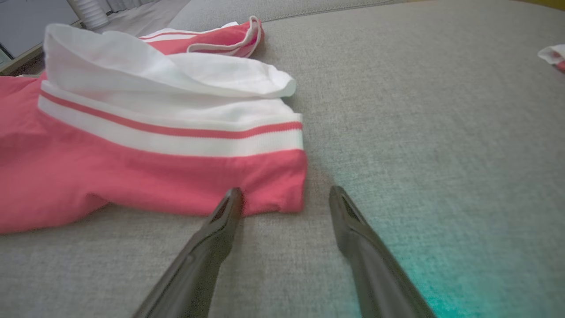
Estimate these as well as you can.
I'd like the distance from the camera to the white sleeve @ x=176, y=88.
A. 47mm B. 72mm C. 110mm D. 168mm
C.
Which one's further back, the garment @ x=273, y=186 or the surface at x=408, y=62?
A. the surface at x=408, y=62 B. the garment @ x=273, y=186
A.
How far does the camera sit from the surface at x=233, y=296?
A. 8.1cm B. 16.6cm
A.
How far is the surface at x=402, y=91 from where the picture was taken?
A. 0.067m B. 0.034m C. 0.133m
C.
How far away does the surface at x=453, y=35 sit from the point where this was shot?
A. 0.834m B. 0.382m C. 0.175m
C.
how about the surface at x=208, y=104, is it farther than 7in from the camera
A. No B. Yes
A.
